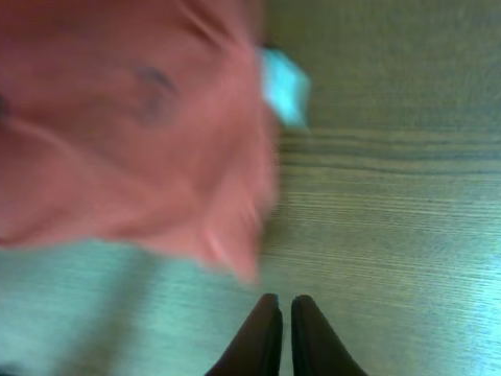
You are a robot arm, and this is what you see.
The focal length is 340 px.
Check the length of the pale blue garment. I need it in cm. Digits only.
4.6
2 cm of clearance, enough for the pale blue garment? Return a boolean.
False
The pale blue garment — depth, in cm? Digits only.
23.1
